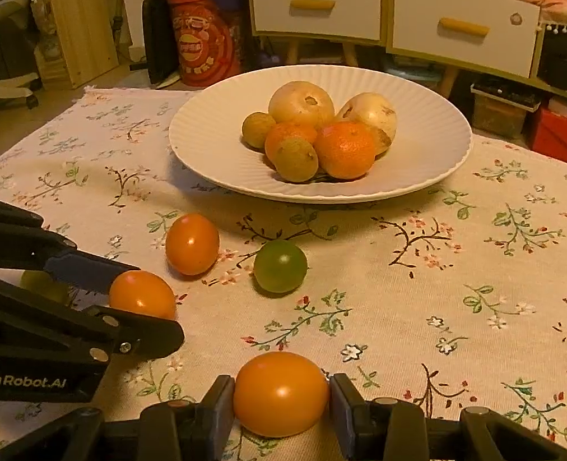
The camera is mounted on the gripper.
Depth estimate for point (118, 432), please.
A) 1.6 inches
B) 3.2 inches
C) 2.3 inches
B
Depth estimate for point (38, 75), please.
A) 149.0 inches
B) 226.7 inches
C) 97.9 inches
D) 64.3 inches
D
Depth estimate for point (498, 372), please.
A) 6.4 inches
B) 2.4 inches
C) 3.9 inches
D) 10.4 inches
A
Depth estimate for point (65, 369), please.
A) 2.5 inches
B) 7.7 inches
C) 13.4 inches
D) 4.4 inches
D
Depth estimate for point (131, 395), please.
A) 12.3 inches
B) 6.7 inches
B
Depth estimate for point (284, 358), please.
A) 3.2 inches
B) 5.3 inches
B
